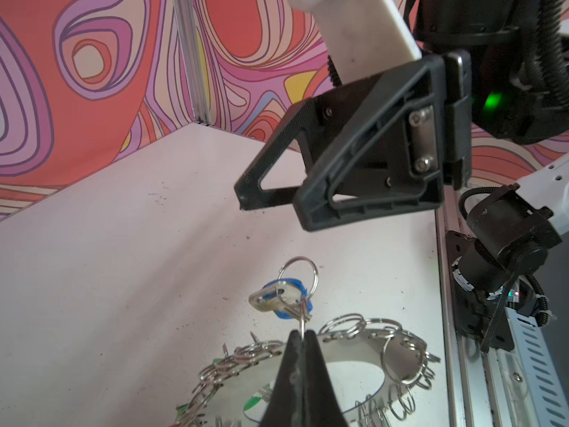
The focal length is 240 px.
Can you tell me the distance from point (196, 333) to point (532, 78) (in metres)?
0.39

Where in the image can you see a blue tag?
[299, 287]

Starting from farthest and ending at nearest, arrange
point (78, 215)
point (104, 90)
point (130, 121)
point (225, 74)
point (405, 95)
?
point (225, 74) > point (130, 121) > point (104, 90) > point (78, 215) > point (405, 95)

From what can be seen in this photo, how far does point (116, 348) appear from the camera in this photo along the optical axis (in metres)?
0.30

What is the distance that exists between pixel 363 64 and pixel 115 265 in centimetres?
41.5

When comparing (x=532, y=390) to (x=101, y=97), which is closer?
(x=532, y=390)

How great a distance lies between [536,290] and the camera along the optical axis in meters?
0.35

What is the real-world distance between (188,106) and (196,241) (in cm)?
52.0

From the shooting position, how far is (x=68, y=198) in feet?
1.59

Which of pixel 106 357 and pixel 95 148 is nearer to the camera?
pixel 106 357

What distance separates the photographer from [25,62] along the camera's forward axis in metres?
0.44

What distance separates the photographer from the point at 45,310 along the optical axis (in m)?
0.33

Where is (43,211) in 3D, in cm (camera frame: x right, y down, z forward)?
(-42.5, -0.4, 45.7)

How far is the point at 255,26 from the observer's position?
0.59m

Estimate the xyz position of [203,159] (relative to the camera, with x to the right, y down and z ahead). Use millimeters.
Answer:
(-196, -126, 606)

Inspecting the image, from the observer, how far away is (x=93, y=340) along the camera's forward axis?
30.2cm

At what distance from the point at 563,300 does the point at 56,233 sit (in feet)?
2.71

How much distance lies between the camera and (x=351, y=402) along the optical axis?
261 mm
